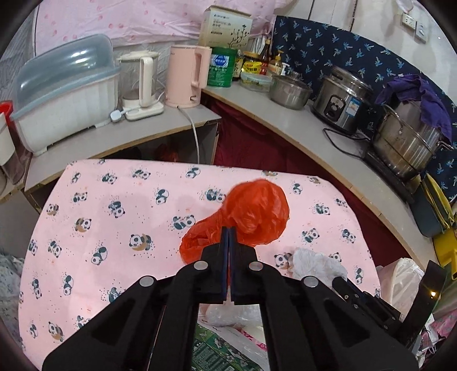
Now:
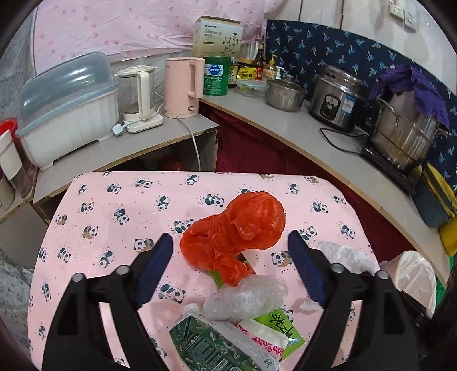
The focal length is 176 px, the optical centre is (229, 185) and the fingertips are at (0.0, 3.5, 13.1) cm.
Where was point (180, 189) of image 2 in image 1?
[180, 182]
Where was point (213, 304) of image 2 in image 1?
[218, 310]
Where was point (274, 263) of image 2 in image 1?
[277, 265]
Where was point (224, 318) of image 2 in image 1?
[228, 323]
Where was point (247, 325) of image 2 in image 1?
[252, 331]
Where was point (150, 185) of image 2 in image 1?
[148, 177]
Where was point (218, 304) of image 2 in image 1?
[223, 311]
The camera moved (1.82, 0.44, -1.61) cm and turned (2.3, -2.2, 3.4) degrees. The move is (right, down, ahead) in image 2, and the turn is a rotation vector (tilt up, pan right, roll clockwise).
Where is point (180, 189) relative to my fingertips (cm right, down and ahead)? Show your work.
Same point in image 1: (180, 182)
Lens distortion: small
Without the rotation = (180, 182) rotated by (-2.3, 2.2, -3.4) degrees = (187, 192)
Shift in x = 187 - 180 = 7 px, too small to triangulate
Estimated depth ≈ 33.8 cm
Right of the camera = (x - centre x) * depth / focal length = (180 - 229) * 33.8 / 176 = -9.4 cm
Down from the camera = (y - centre y) * depth / focal length = (189 - 185) * 33.8 / 176 = 0.8 cm
From the fingertips = (right, down, depth) - fingertips = (-9.4, 0.8, 33.8) - (0.0, 3.5, 13.1) = (-9.4, -2.7, 20.7) cm
Between the fingers? no
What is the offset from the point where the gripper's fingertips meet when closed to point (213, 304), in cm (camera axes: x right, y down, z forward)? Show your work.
Same point in image 1: (218, 310)
Lens distortion: too large to triangulate
Estimated depth ≈ 14.9 cm
Right of the camera ≈ -1.6 cm
Down from the camera ≈ 12.2 cm
From the fingertips = (right, down, depth) - fingertips = (-1.6, 12.2, 14.9) - (0.0, 3.5, 13.1) = (-1.6, 8.7, 1.8) cm
Between the fingers? no
